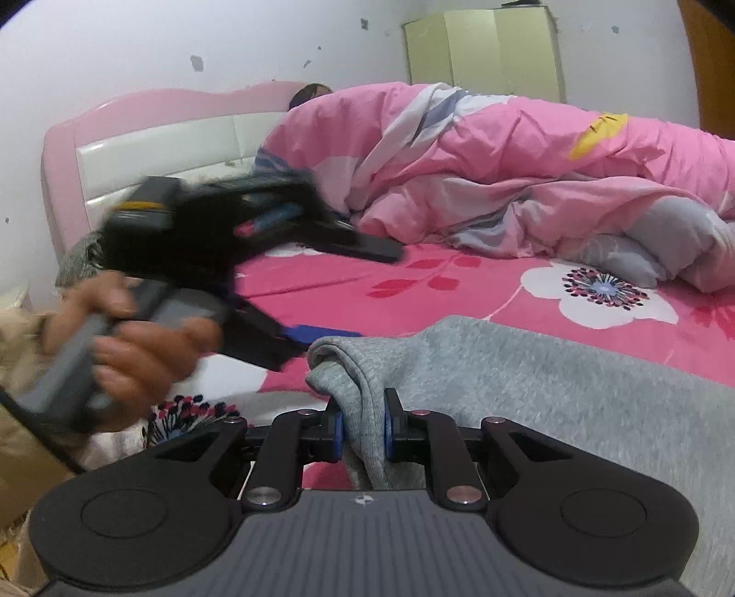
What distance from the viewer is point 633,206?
1.220 ft

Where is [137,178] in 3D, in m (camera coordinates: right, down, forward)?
(-0.767, -0.462, 0.905)

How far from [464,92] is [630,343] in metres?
0.517

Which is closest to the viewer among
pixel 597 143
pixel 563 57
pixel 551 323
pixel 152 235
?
pixel 152 235

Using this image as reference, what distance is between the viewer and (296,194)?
162 millimetres

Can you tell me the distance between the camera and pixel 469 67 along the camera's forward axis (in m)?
1.742

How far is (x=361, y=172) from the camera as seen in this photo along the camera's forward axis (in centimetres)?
58.2

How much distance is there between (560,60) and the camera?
5.166ft

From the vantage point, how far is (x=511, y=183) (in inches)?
19.97

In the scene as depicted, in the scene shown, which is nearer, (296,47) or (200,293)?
(200,293)

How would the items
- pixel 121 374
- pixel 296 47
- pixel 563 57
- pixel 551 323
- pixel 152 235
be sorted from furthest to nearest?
pixel 563 57 → pixel 296 47 → pixel 551 323 → pixel 152 235 → pixel 121 374

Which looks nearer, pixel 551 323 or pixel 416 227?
pixel 551 323

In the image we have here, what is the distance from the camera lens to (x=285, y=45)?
4.203ft

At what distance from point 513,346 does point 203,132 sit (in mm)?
1309

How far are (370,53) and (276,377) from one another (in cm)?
223.8

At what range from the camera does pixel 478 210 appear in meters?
0.549

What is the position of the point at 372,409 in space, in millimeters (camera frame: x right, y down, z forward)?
(3, 32, 114)

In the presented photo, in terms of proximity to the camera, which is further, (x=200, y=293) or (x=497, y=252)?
(x=497, y=252)

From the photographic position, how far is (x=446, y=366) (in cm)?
25.2

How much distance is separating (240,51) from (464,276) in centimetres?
146.3

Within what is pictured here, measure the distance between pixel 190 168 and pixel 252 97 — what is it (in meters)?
0.471

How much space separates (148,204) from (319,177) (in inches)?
19.25

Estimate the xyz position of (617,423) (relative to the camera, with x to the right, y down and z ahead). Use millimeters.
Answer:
(160, 68, 165)
